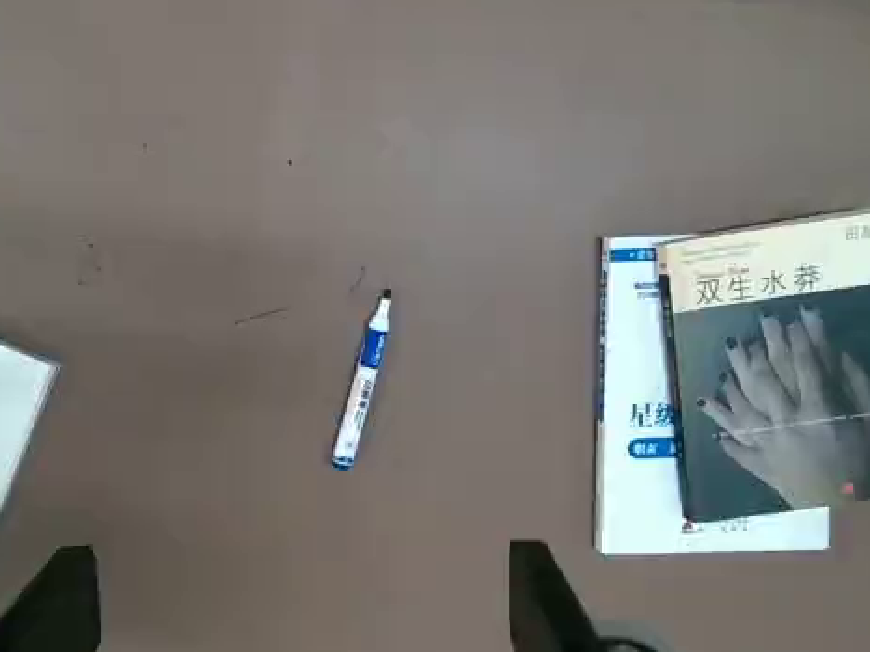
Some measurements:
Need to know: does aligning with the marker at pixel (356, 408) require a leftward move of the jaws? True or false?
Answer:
false
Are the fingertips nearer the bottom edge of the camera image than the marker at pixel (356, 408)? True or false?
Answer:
true
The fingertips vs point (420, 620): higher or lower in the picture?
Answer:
higher
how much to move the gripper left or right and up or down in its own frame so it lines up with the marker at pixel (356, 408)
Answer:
1.3 cm right / 7.0 cm down
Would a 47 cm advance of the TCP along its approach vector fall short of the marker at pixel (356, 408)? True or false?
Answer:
false
